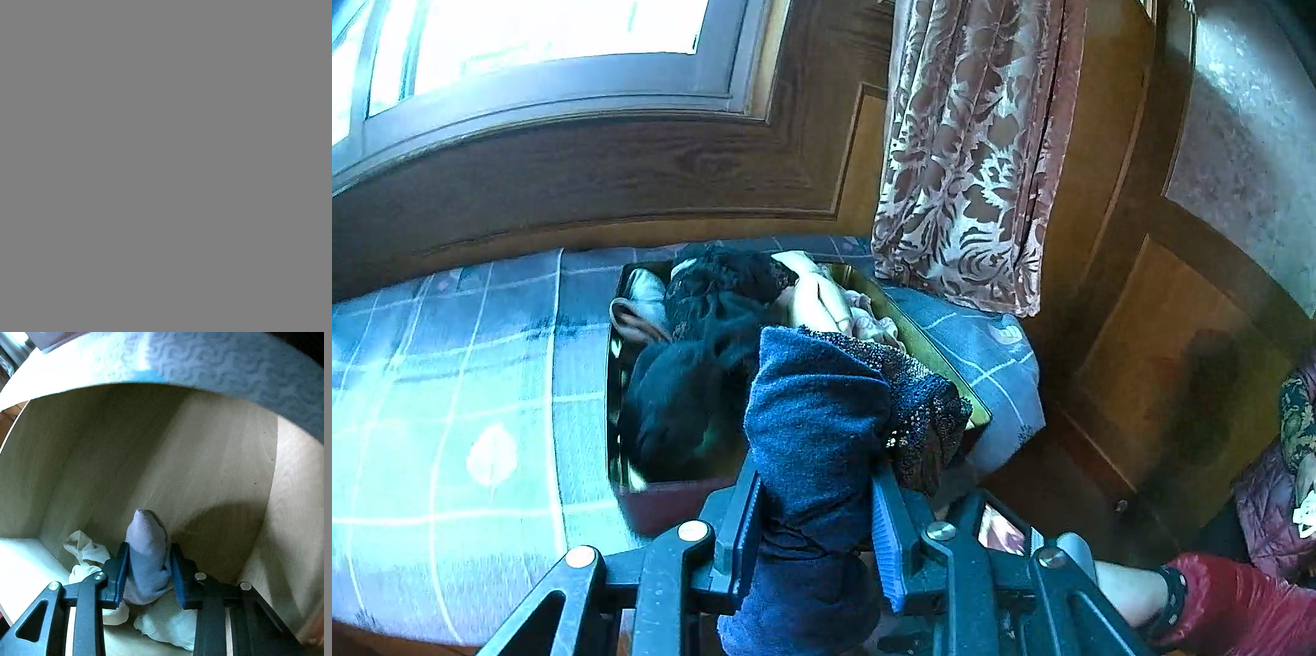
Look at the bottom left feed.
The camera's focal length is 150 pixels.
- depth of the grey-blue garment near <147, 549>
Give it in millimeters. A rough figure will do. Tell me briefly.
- Relative to the camera, the grey-blue garment near <147, 549> sits at a depth of 94 millimeters.
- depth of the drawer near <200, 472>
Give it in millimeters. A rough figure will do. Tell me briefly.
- Relative to the camera, the drawer near <200, 472> sits at a depth of 141 millimeters.
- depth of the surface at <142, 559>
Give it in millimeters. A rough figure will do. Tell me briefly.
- Relative to the camera, the surface at <142, 559> sits at a depth of 93 millimeters.
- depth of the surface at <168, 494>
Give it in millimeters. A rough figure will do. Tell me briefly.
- Relative to the camera, the surface at <168, 494> sits at a depth of 143 millimeters.
